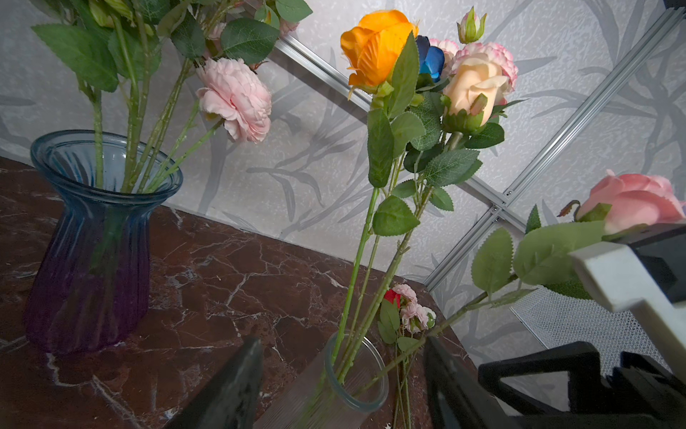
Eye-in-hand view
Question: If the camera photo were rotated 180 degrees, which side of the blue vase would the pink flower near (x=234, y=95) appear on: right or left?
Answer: Left.

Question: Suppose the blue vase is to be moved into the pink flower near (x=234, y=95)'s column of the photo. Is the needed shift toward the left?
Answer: No.

